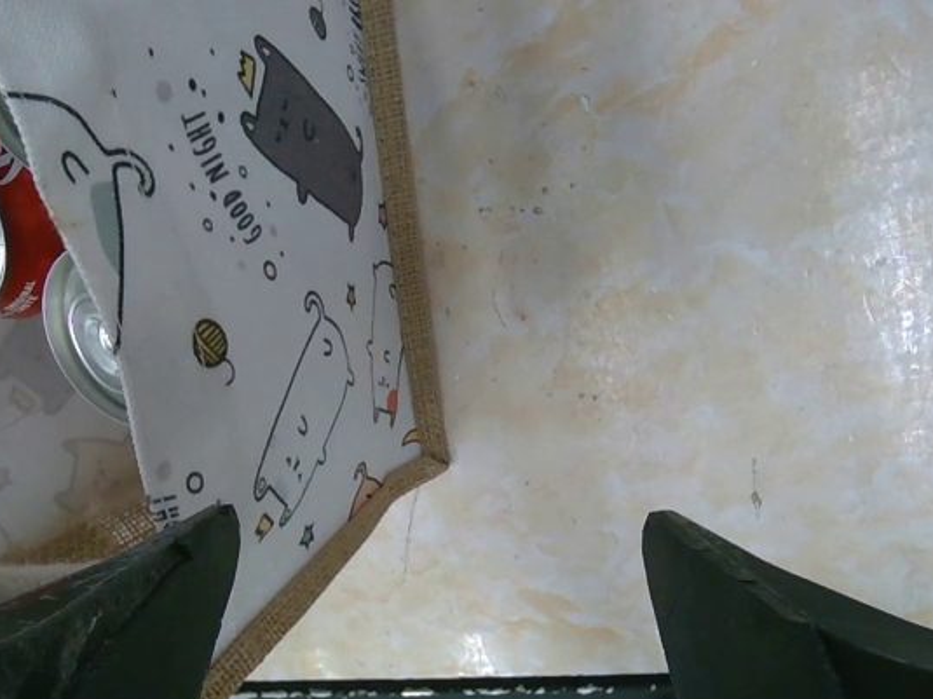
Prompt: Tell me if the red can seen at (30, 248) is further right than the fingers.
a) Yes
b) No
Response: b

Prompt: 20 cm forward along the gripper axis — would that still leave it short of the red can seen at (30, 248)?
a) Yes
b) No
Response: b

